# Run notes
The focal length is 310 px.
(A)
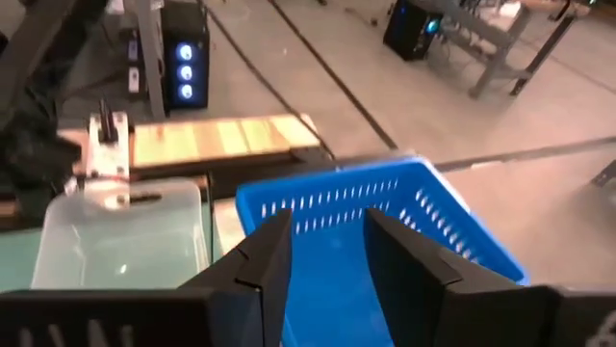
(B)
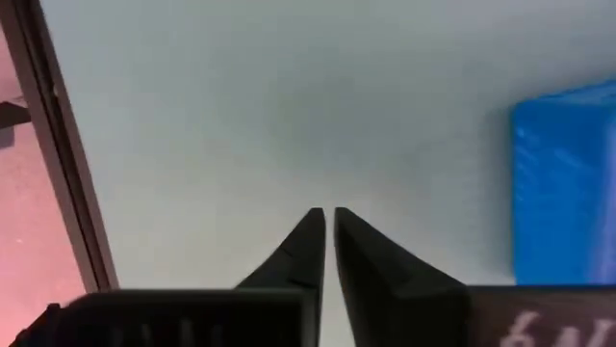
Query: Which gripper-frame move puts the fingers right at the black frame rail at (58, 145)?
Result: 11.5 cm to the left, 2.1 cm up and 3.0 cm forward
